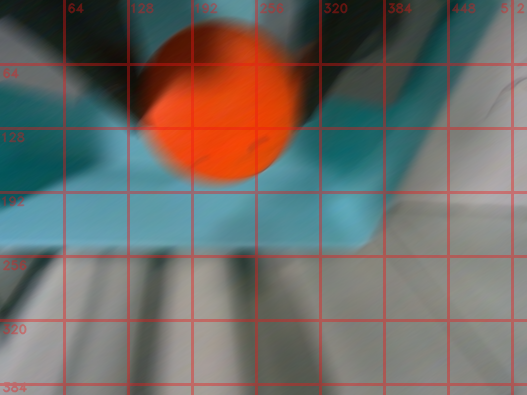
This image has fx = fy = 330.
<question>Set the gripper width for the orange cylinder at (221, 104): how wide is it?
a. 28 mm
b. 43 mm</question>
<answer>b.</answer>
